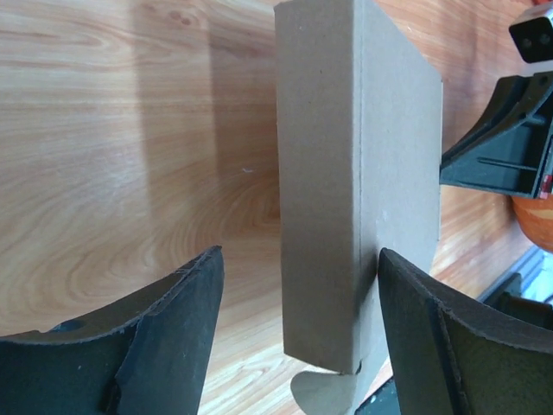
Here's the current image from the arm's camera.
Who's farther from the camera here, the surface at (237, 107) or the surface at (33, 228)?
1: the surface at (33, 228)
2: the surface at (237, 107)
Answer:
2: the surface at (237, 107)
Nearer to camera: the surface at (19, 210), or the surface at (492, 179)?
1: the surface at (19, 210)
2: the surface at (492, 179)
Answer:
1: the surface at (19, 210)
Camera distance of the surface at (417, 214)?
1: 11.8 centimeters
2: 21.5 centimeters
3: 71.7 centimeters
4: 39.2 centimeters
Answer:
2: 21.5 centimeters
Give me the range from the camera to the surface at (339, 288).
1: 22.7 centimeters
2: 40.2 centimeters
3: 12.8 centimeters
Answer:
3: 12.8 centimeters
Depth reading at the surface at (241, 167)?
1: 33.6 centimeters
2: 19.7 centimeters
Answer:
2: 19.7 centimeters
